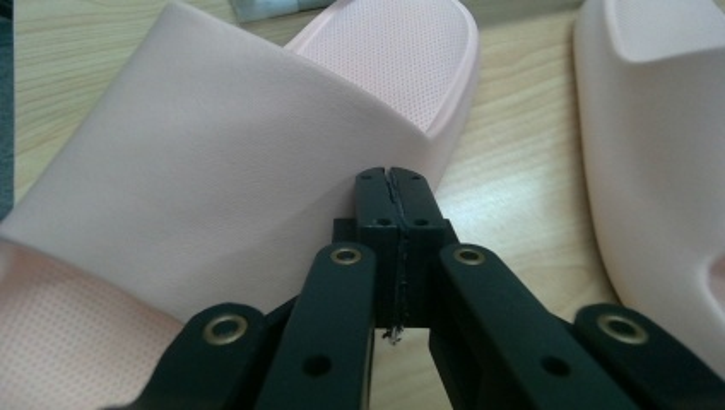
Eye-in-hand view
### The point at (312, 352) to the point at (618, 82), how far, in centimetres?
approximately 20 cm

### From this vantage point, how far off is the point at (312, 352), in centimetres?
approximately 5 cm

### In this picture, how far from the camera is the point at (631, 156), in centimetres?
approximately 16 cm

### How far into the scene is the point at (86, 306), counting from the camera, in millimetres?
approximately 112 mm

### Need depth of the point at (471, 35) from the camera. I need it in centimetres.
approximately 18 cm

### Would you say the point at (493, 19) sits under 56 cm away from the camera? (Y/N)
Y

